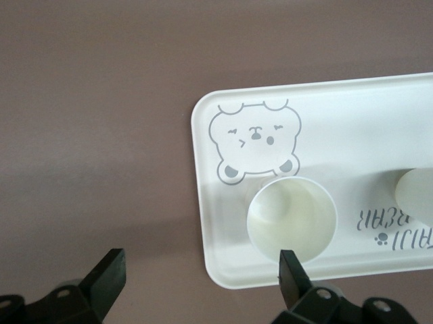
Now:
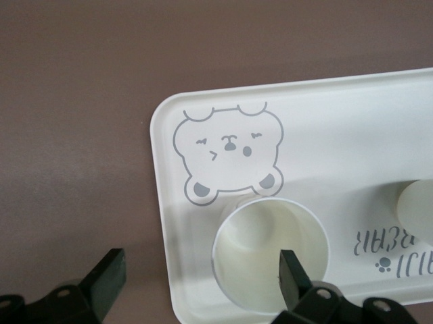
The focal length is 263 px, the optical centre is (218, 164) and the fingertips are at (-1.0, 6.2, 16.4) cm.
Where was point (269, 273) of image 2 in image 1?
[287, 239]
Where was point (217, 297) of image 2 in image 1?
[241, 260]
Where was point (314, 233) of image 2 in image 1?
[325, 208]
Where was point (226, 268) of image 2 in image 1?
[250, 236]
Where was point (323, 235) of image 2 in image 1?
[333, 210]
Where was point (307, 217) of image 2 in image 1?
[320, 195]
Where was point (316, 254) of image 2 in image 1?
[325, 223]
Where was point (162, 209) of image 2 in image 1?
[199, 187]
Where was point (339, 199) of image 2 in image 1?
[346, 182]
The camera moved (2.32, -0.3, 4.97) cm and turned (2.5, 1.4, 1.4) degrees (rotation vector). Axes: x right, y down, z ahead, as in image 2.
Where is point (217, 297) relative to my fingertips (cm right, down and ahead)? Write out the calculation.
In image 1: (241, 260)
Lens distortion: small
Without the rotation = (241, 260) rotated by (-2.5, -1.4, -1.4) degrees = (237, 272)
Disparity in y = 272 − 297 = -25 px
Pixels from centre = 272 − 164 = 108 px
Depth = (focal length × move down − pixels from centre × move ahead) / disparity = (263 × (-0.3) − 108 × 4.97) / (-25) = (-78.9 − 536.76) / (-25) = -615.66 / (-25) = 24.6 cm
Right of the camera = (x − centre x) × depth / focal length = (217 − 218) × 24.6 / 263 = -0.1 cm
Down from the camera = (y − centre y) × depth / focal length = (297 − 164) × 24.6 / 263 = 12.4 cm
From the fingertips = (right, down, depth) − fingertips = (-0.1, 12.4, 24.6) − (-1.0, 6.2, 16.4) = (0.9, 6.2, 8.2) cm
Between the fingers? no
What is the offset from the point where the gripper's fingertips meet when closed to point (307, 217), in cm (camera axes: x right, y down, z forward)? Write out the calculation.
In image 1: (320, 195)
Lens distortion: small
Without the rotation = (320, 195) rotated by (-2.5, -1.4, -1.4) degrees = (314, 204)
Disparity in y = 204 − 217 = -13 px
Pixels from centre = 204 − 164 = 40 px
Depth = (focal length × move down − pixels from centre × move ahead) / disparity = (263 × (-0.3) − 40 × 4.97) / (-13) = (-78.9 − 198.8) / (-13) = -277.7 / (-13) = 21.4 cm
Right of the camera = (x − centre x) × depth / focal length = (307 − 218) × 21.4 / 263 = 7.2 cm
Down from the camera = (y − centre y) × depth / focal length = (217 − 164) × 21.4 / 263 = 4.3 cm
From the fingertips = (right, down, depth) − fingertips = (7.2, 4.3, 21.4) − (-1.0, 6.2, 16.4) = (8.2, -1.9, 5.0) cm
Between the fingers? no
